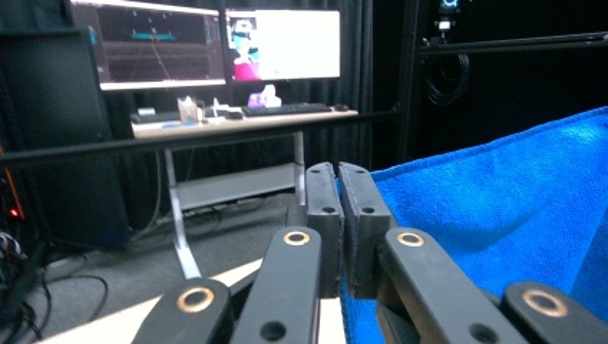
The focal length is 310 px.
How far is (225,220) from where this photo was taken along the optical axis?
204.3cm

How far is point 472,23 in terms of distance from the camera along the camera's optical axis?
135.7cm

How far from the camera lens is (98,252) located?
1.700 meters

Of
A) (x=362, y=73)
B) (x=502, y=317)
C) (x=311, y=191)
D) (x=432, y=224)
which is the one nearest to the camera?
(x=502, y=317)

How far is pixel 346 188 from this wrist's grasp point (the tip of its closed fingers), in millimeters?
21

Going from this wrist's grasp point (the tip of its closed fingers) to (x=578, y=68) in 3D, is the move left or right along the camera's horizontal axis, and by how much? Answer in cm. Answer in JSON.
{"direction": "right", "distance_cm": 92.5}

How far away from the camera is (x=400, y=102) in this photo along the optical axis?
1525mm

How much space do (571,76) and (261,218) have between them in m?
1.686

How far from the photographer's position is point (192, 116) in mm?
1266

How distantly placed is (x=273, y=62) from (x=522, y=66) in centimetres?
112.3

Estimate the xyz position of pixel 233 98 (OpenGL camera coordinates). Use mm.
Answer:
(-379, 395, -1656)

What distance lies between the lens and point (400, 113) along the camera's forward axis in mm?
1539

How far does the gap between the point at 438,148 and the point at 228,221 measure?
1322 mm

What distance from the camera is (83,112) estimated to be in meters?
1.286

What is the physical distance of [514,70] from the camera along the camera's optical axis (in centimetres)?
121.3

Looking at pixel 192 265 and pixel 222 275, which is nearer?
pixel 222 275

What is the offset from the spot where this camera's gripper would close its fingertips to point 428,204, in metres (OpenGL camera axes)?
(0.054, -0.009, -0.046)

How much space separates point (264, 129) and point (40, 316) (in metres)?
1.207

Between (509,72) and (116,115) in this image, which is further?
(116,115)

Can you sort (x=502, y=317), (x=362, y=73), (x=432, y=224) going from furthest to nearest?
(x=362, y=73) → (x=432, y=224) → (x=502, y=317)

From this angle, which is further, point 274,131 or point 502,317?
point 274,131

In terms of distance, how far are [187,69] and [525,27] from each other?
57.18 inches

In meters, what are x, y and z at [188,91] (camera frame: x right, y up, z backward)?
(-0.596, 0.420, -1.600)

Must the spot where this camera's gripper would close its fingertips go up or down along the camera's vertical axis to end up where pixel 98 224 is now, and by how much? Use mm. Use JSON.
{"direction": "down", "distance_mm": 239}

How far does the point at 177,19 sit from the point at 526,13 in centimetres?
145.7

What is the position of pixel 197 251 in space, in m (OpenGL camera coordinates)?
(-0.588, -0.435, -1.706)

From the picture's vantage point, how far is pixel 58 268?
1568 millimetres
